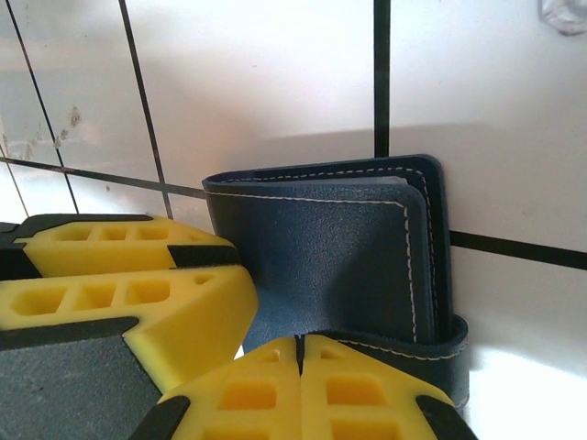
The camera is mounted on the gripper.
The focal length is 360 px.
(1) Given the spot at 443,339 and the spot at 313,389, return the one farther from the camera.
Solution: The spot at 443,339.
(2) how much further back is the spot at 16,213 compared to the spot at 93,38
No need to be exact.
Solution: 15cm more distance.
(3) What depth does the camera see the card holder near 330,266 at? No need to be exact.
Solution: I'd say 9cm.
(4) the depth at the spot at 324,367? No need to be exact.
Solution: Approximately 7cm.
